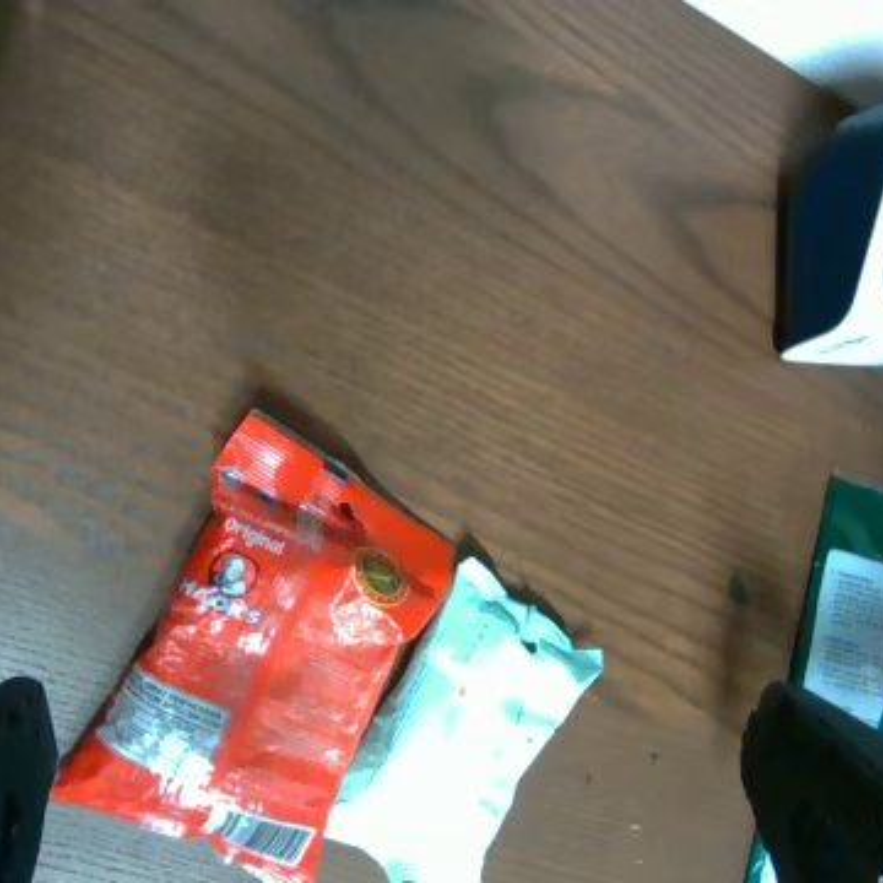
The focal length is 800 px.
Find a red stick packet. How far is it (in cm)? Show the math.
Pixel: (217, 756)
Edges: (166, 610), (371, 712)
Span in pixels = sqrt((371 - 166)**2 + (712 - 610)**2) = 229 px
Physical span ~ 9.0 cm
Distance from the camera = focal length * physical span / span in pixels = 800 * 9.0 / 229 = 31.4 cm
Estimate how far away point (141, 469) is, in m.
0.323
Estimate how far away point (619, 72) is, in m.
0.395
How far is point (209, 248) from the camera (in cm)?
33.2
